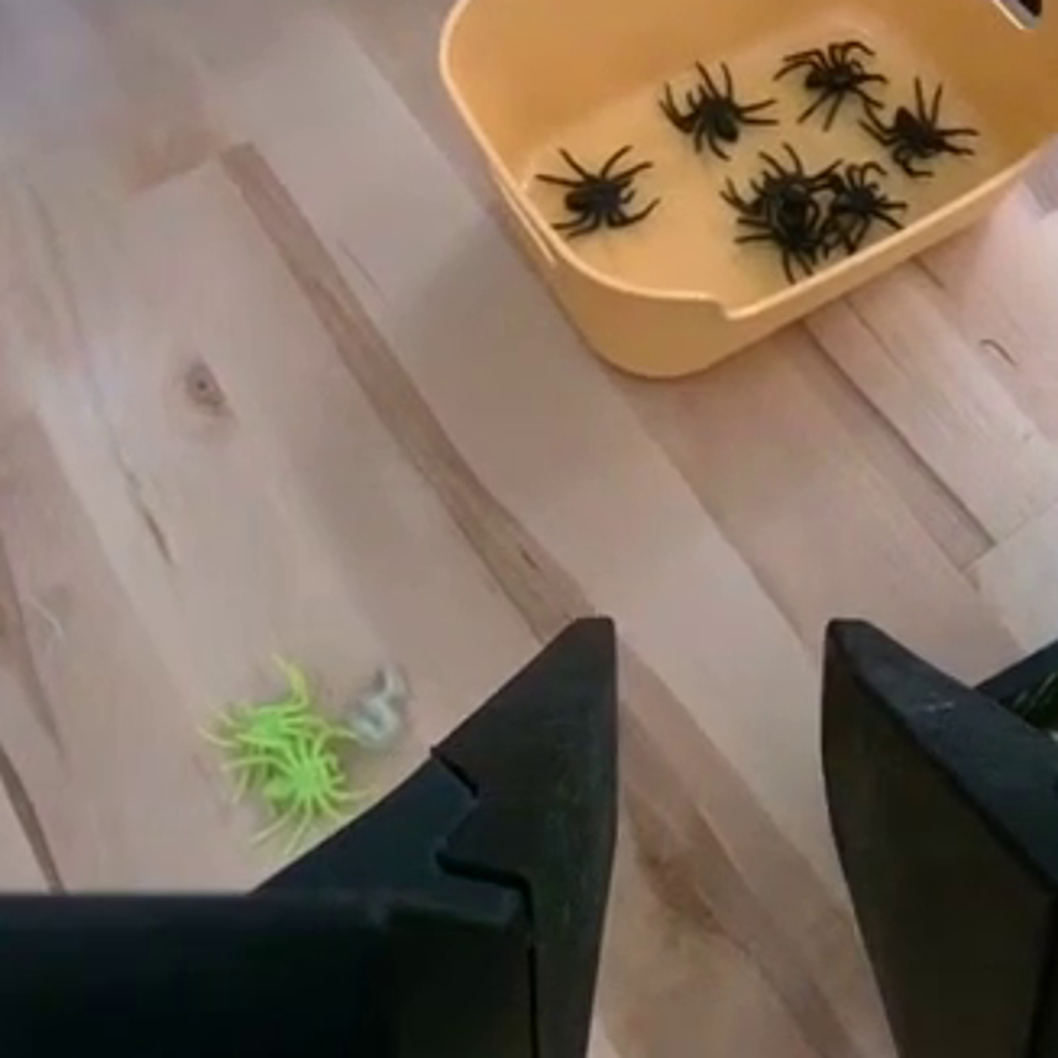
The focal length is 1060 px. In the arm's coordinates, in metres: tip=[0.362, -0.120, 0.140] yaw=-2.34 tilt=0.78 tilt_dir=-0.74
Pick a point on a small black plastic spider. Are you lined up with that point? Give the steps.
Small black plastic spider: at (716, 114)
Spot straight below the gripper: (703, 833)
Gap right in the picture ≈ 0.008 m
Gap up in the picture ≈ 0.200 m
Picture right, in the arm's axes = (cos(yaw), sin(yaw)) = (cos(-2.34), sin(-2.34)) = (-0.696, -0.718)
Picture up, in the arm's axes = (-sin(yaw), cos(yaw)) = (0.718, -0.696)
Move = gap right × picture right + gap up × picture up = 0.008 × (-0.696, -0.718) + 0.200 × (0.718, -0.696) = (0.138, -0.145) m
Goal = tip + move = (0.362, -0.120) + (0.138, -0.145) = (0.500, -0.265) m
Distance to move = √(0.138² + (-0.145)²) = 0.200 m
Lined up (within 0.02 m)? 0.200 ≥ 0.02, so no
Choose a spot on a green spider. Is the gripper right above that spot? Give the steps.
Green spider: at (276, 739)
Spot straight below the gripper: (703, 833)
Gap right in the picture ≈ -0.099 m
Gap up in the picture ≈ 0.021 m
Picture right, in the arm's axes = (cos(yaw), sin(yaw)) = (cos(-2.34), sin(-2.34)) = (-0.696, -0.718)
Picture up, in the arm's axes = (-sin(yaw), cos(yaw)) = (0.718, -0.696)
Move = gap right × picture right + gap up × picture up = -0.099 × (-0.696, -0.718) + 0.021 × (0.718, -0.696) = (0.084, 0.056) m
Goal = tip + move = (0.362, -0.120) + (0.084, 0.056) = (0.446, -0.064) m
Distance to move = √(0.084² + 0.056²) = 0.101 m
Lined up (within 0.02 m)? 0.101 ≥ 0.02, so no
